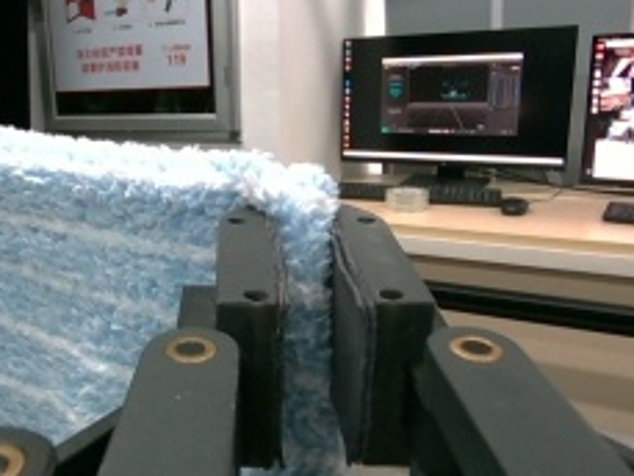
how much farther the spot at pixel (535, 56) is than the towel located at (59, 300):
57.2 inches
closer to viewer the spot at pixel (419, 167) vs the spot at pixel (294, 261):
The spot at pixel (294, 261)
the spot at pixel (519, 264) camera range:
51.5 inches
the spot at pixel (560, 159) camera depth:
64.2 inches
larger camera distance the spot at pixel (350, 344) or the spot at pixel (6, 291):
The spot at pixel (6, 291)
